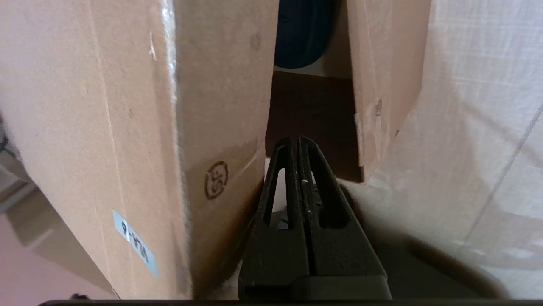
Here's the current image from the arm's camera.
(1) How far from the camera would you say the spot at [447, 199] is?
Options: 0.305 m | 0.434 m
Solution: 0.305 m
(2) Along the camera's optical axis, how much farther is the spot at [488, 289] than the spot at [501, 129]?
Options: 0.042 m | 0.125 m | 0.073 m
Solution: 0.125 m
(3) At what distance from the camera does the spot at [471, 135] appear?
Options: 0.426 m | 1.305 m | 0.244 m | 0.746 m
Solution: 0.244 m
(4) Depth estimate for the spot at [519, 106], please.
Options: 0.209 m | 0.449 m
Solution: 0.209 m
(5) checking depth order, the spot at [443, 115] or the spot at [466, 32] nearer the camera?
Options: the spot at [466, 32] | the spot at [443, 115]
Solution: the spot at [466, 32]
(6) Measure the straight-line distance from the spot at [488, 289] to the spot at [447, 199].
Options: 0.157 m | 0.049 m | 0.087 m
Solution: 0.157 m
